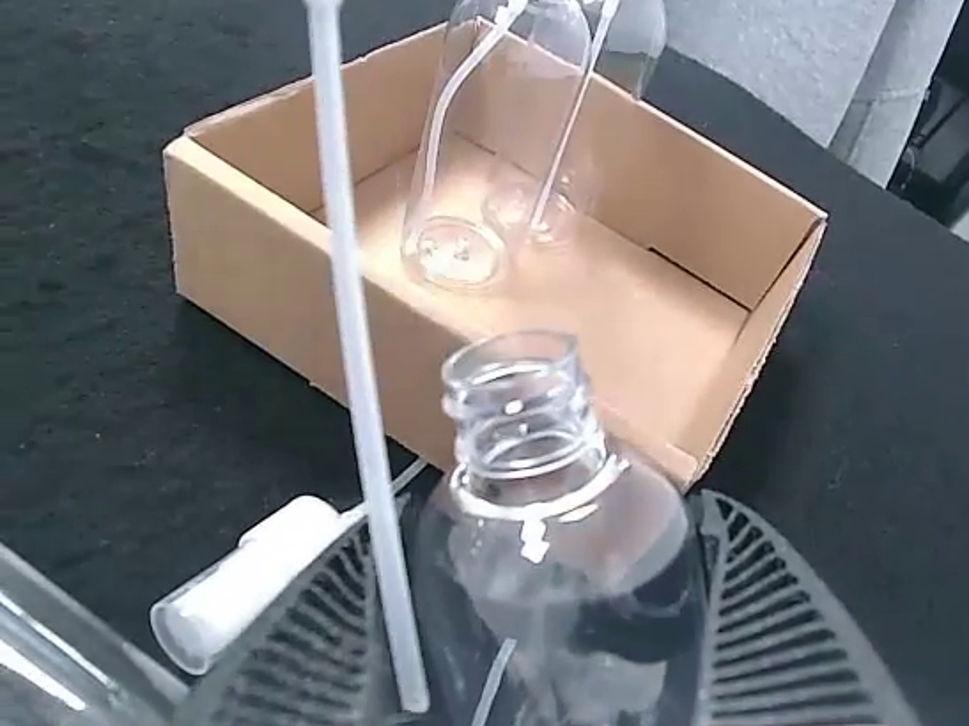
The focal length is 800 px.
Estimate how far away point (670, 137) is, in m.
0.289
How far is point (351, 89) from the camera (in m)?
0.256
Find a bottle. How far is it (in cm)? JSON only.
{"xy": [560, 572], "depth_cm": 10.3}
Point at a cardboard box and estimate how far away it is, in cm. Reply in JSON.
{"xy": [675, 284], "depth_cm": 31.4}
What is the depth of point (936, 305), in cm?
36.4
